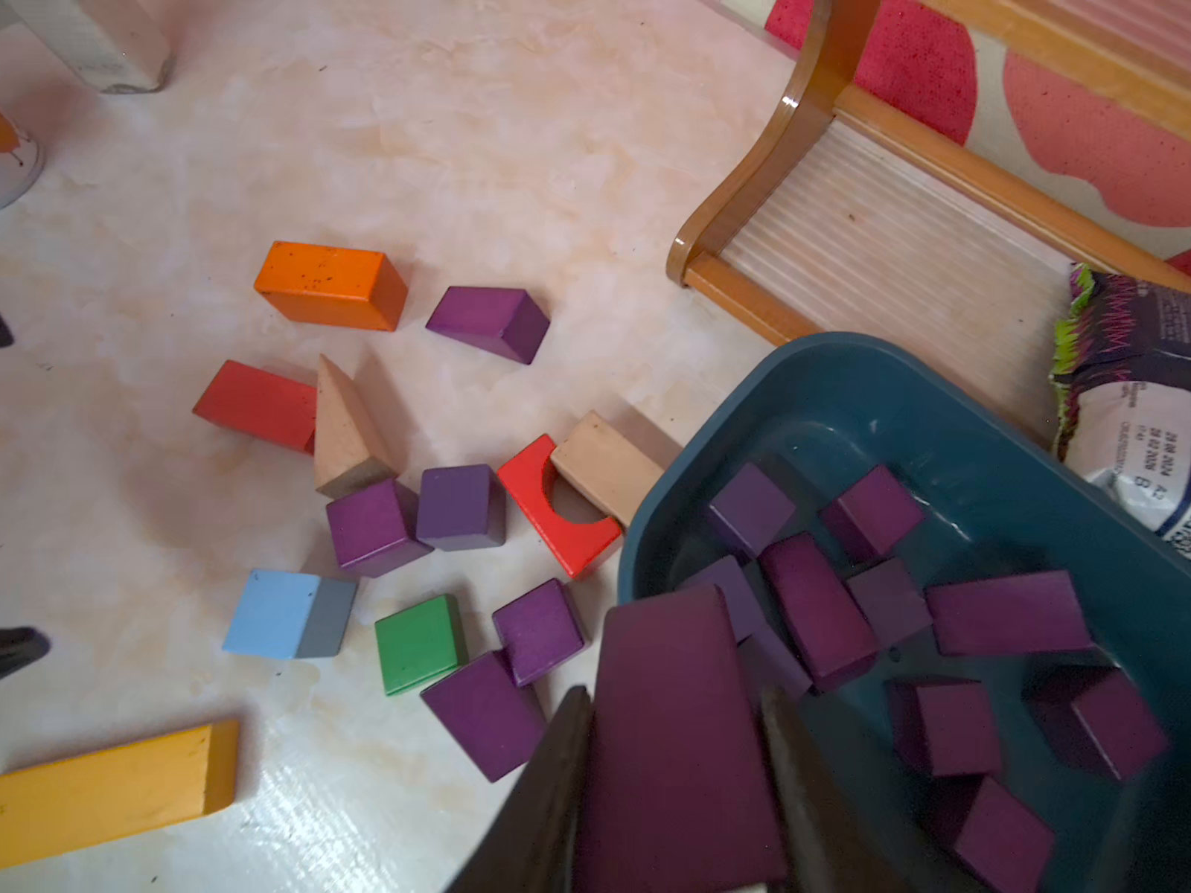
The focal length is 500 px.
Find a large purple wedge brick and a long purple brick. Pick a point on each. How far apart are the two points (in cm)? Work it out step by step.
Large purple wedge brick: pixel (1010, 615), depth ≈ 21.5 cm
Long purple brick: pixel (831, 630), depth ≈ 21.6 cm
Gap in the image plane ≈ 7.7 cm
Depth gap = 21.6 - 21.5 = 0.1 cm
Straight-line distance = √(gap in the image plane² + depth gap²) = √(7.7² + 0.1²) = 7.7 cm
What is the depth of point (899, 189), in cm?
33.7
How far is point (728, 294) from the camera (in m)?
0.27
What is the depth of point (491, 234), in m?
0.31
